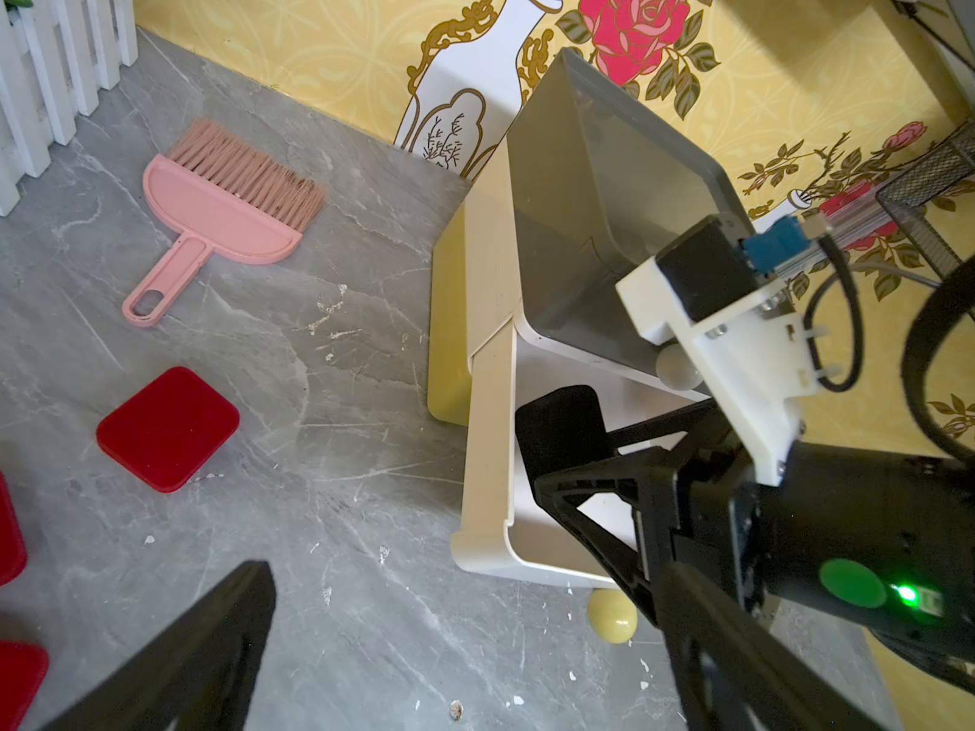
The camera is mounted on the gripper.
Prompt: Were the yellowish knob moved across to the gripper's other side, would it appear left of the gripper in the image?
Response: yes

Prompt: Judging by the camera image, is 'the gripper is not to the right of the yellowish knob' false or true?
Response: true

